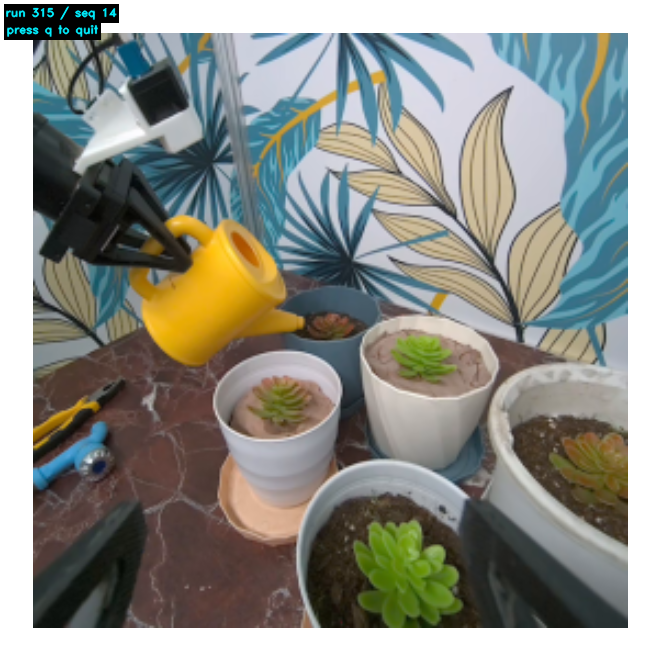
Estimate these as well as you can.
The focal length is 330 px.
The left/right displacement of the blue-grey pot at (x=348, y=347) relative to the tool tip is 2.1 in right.
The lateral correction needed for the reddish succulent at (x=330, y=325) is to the right.
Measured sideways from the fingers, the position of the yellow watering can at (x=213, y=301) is 3.3 in left.
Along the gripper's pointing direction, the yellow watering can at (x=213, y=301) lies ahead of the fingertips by 9.0 in.
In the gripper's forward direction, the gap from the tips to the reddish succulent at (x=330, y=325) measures 13.3 in.
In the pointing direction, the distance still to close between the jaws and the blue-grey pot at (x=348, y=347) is 10.9 in.
